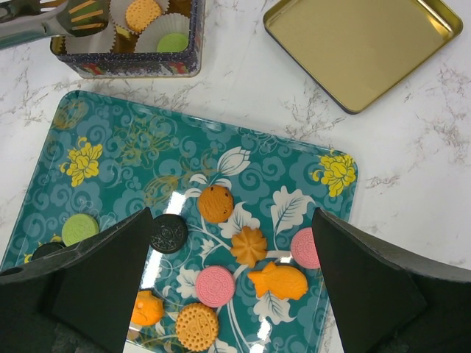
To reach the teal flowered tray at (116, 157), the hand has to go left.
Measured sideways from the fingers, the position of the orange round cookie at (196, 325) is 3.9 cm to the left.
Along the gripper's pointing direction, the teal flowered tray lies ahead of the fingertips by 17.1 cm.
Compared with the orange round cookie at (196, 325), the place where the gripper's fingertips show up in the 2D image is higher.
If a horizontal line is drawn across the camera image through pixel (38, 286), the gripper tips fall above it.
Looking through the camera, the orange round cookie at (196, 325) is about 30.9 cm away.
